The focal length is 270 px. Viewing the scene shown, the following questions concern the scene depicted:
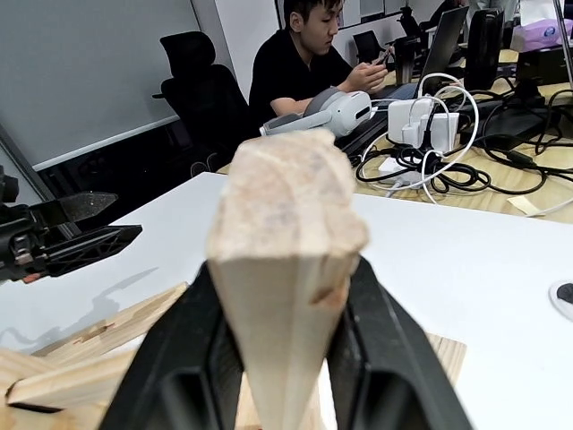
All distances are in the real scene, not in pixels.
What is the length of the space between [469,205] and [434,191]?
60 millimetres

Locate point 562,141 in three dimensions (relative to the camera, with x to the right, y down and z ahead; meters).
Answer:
(0.502, -0.161, 0.486)

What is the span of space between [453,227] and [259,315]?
1.215 ft

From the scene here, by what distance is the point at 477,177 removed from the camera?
1.342 ft

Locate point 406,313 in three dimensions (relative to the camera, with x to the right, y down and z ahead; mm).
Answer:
(28, 19, 63)

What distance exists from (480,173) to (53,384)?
54.5cm

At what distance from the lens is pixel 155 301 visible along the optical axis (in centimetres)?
33.8

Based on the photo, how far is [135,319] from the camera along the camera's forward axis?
333mm

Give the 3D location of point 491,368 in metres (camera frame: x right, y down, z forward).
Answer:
(0.161, 0.109, 0.213)

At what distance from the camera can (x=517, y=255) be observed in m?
0.296

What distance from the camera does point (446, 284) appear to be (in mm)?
287

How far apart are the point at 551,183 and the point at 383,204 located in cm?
24.2

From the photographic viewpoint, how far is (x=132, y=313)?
332 millimetres

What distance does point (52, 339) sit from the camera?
1.145 feet

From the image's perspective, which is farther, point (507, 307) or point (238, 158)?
point (507, 307)

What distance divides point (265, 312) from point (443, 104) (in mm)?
544

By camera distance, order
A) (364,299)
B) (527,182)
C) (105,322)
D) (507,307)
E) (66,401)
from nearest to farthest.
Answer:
(364,299) → (66,401) → (507,307) → (105,322) → (527,182)

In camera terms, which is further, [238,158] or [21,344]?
[21,344]

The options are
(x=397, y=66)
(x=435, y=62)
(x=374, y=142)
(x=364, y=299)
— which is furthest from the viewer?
(x=397, y=66)

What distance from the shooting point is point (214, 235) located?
57mm

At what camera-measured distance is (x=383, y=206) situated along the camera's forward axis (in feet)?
1.407

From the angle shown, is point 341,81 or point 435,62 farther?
point 341,81

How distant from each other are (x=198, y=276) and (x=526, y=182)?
0.528m
